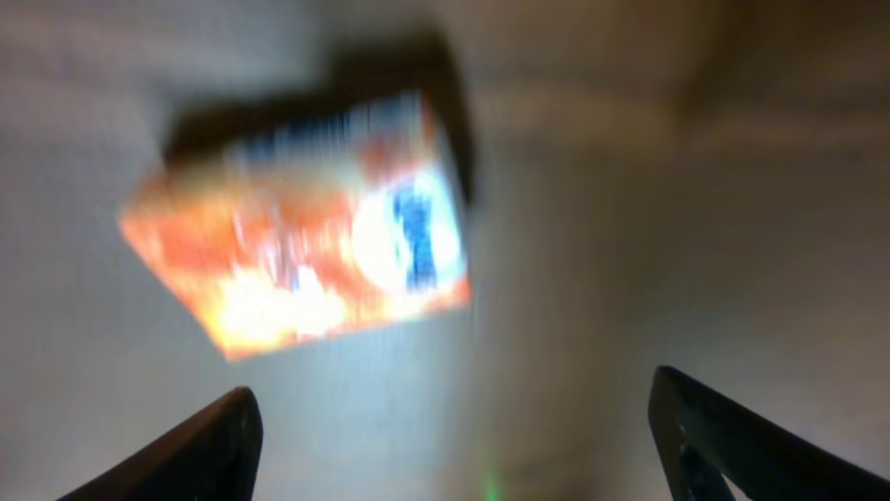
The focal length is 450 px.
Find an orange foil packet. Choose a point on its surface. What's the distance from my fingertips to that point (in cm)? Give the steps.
Where the fingertips would meet: at (440, 414), depth ≈ 9.5 cm
Orange foil packet: at (295, 234), depth ≈ 10.0 cm
Forward = object depth − fingertip depth = 10.0 − 9.5 = 0.5 cm
Right of the fingertips ≈ -3.2 cm
Down from the fingertips ≈ -3.8 cm
Total distance = √(forward² + right² + down²) = √(0.5² + (-3.2)² + (-3.8)²) = 5.0 cm
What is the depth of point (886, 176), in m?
0.143
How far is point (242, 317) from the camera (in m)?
0.116
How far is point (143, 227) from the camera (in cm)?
9.7
